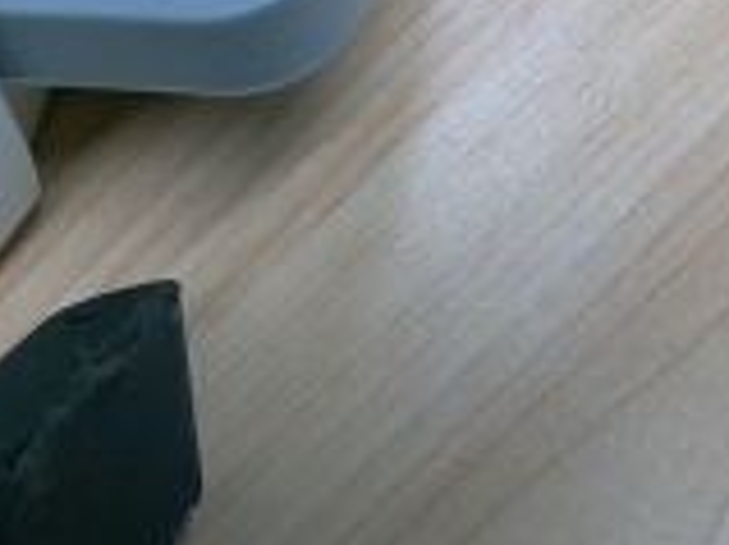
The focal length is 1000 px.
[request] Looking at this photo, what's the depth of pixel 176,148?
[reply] 0.128 meters.
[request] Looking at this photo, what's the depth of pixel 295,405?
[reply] 0.109 meters.
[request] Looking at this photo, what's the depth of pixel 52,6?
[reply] 0.099 meters.
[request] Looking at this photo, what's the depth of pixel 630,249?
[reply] 0.115 meters.
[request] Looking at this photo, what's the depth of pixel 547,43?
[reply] 0.132 meters.
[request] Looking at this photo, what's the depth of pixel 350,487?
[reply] 0.103 meters.
